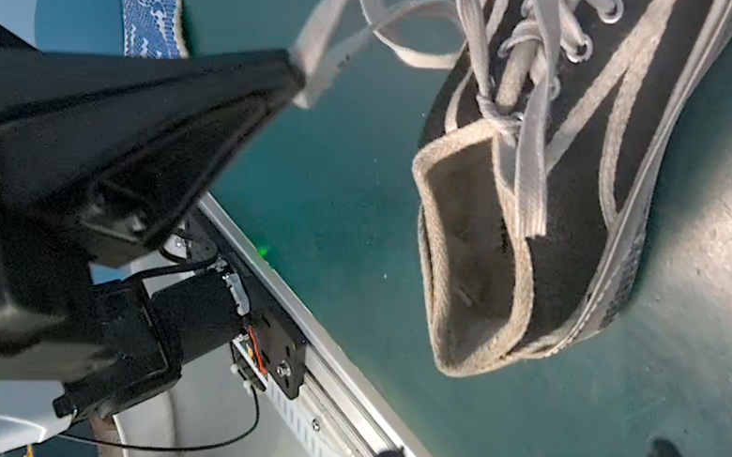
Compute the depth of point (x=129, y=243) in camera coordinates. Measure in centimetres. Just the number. 21.5
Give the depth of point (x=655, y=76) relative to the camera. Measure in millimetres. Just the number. 168
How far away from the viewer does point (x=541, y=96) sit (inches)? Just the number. 7.0
